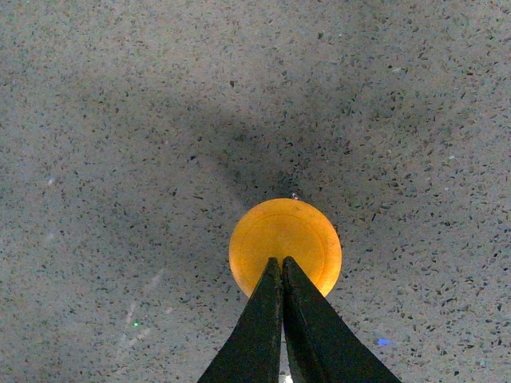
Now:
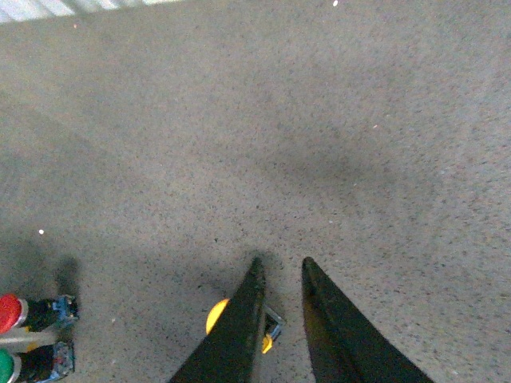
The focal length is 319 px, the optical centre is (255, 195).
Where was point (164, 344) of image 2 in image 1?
[126, 236]
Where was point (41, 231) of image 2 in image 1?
out of view
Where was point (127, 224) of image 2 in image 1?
[67, 26]
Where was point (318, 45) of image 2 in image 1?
out of view
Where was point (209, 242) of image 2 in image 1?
[220, 82]
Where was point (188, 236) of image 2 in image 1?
[180, 66]
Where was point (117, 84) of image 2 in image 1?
out of view
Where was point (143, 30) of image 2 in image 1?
out of view
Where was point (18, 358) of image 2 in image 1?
out of view
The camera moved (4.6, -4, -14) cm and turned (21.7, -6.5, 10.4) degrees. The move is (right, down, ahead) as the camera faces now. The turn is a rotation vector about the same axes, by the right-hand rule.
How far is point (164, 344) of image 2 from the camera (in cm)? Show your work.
Match in image 1: (126, 236)
Lens distortion: small
Without the rotation = (126, 236) rotated by (-21.7, 6.5, -10.4) degrees = (173, 390)
Shift in y = 390 - 344 = 46 px
Pixels from centre = 390 - 195 = 195 px
Depth = (focal length * move down - pixels from centre * move ahead) / shift = (319 * (-4) - 195 * (-14)) / 46 = (-1276 - (-2730)) / 46 = 1454 / 46 = 31.6 cm
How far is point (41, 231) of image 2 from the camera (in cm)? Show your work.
Match in image 1: out of view, so can't triangulate
Depth: about 44.3 cm
